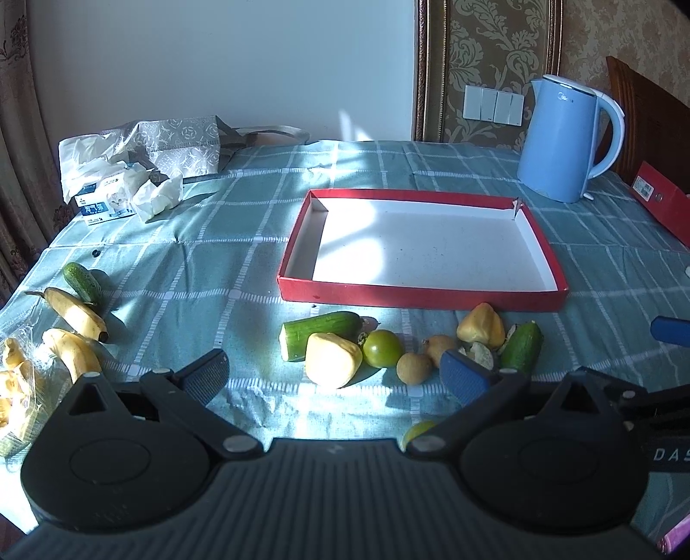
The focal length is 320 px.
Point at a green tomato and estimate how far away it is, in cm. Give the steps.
Position in the image: (383, 348)
Endpoints: (371, 366), (393, 332)
Apparent size = √((393 − 371)² + (366 − 332)²) = 40 px
Physical size ≈ 3.3 cm
Depth = focal length × physical size / apparent size = 320 × 3.3 / 40 = 26.4 cm
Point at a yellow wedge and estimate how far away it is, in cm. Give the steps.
Position in the image: (333, 360)
Endpoints: (306, 351), (356, 373)
Apparent size = √((356 − 306)² + (373 − 351)²) = 55 px
Physical size ≈ 4.4 cm
Depth = focal length × physical size / apparent size = 320 × 4.4 / 55 = 25.6 cm
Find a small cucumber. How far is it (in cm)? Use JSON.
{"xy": [82, 282], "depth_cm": 32.2}
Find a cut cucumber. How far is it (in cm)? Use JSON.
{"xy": [309, 328], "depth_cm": 26.8}
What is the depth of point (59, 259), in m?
0.414
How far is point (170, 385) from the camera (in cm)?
8.2
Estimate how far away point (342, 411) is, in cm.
24.0
